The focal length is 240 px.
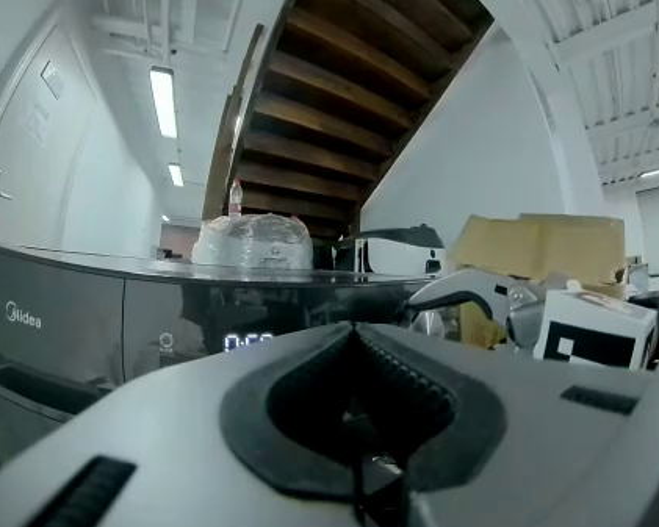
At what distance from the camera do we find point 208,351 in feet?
0.579

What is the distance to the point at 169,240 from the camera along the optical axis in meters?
4.175

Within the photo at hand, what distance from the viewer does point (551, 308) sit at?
0.349ft

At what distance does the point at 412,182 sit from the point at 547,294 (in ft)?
6.122

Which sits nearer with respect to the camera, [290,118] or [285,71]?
[285,71]

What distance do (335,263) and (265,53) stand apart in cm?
139.3

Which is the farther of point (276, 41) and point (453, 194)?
point (453, 194)

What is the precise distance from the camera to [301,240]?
3.828 feet

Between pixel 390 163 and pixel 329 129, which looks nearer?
pixel 329 129

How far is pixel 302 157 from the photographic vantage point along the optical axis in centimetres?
162.6

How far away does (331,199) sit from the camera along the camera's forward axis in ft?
7.246

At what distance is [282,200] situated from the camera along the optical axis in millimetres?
2027

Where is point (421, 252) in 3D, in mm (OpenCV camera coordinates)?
(516, -50, 1267)

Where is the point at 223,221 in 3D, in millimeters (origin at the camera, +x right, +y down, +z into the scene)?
(-494, -181, 1037)

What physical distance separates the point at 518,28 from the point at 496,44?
204 millimetres

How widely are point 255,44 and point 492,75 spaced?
1671 millimetres

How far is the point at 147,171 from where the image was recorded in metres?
3.069

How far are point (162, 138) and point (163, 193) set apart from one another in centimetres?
134.3

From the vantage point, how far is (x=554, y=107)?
1250 mm

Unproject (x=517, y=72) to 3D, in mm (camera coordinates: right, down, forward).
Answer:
(1202, -1158, 906)

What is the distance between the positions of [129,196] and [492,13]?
4.294m
